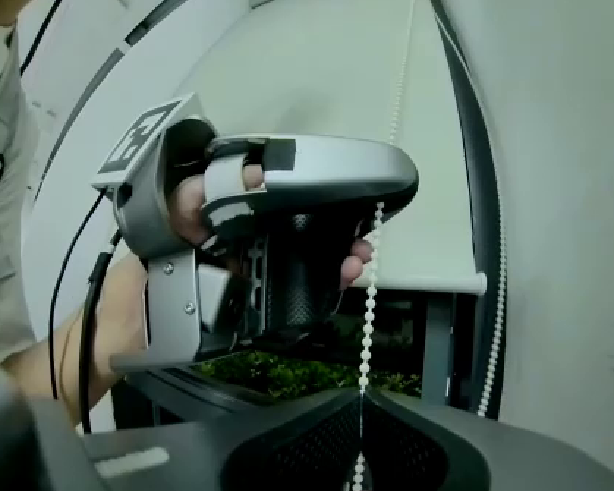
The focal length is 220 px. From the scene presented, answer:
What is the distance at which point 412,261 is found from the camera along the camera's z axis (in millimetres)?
206

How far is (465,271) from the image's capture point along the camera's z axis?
0.180 m

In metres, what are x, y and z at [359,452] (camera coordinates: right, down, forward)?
(0.017, 0.088, 0.068)

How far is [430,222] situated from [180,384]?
0.471 metres

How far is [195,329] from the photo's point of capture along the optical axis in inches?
4.18

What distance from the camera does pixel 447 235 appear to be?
0.655ft

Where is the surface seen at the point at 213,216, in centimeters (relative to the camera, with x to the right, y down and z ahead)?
(-5.1, -1.6, 12.3)

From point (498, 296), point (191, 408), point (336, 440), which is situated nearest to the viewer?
point (336, 440)

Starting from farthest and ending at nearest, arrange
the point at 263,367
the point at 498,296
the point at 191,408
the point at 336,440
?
the point at 263,367, the point at 191,408, the point at 498,296, the point at 336,440

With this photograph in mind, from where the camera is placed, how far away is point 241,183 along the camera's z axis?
11.9cm

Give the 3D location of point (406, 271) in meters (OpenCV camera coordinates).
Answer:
(0.099, 0.025, 0.205)

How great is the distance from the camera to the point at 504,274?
0.537 feet

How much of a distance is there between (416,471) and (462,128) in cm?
34.0

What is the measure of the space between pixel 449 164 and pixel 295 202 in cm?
21.1

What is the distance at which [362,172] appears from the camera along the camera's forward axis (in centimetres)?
11.1

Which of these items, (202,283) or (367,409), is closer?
(367,409)

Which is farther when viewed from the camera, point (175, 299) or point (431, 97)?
point (431, 97)

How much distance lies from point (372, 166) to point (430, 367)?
0.228 meters

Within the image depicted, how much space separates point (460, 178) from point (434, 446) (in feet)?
0.862

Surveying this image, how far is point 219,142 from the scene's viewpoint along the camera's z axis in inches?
4.93

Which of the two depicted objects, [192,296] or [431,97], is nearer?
[192,296]

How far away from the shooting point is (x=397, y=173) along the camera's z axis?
4.35 inches

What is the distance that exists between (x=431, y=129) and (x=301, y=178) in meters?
0.235
